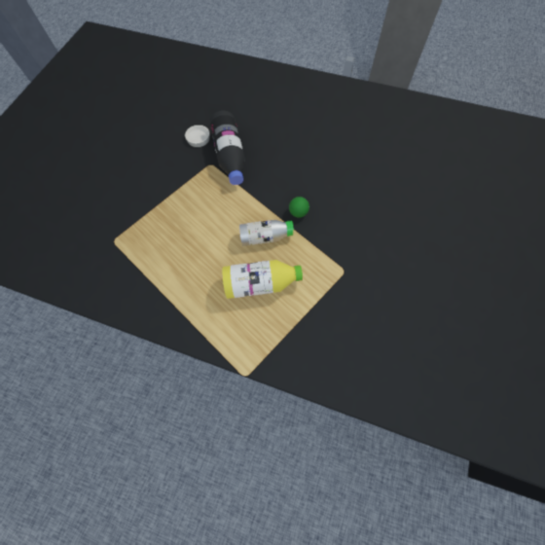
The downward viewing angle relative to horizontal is 67°.
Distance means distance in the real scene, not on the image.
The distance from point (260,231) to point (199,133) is 34.2 centimetres.
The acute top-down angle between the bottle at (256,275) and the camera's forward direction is 86°.
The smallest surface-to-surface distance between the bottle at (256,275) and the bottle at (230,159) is 20.3 centimetres.
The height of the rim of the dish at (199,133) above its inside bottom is 1.0 centimetres.
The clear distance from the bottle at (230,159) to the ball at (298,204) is 11.6 centimetres.
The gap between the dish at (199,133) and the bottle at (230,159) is 1.2 centimetres.
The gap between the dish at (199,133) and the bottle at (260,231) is 26.0 centimetres.
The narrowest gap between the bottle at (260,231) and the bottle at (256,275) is 5.0 centimetres.
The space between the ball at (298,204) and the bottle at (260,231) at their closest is 2.1 centimetres.
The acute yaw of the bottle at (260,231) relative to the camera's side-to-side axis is 8°.
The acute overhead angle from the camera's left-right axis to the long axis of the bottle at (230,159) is 77°.
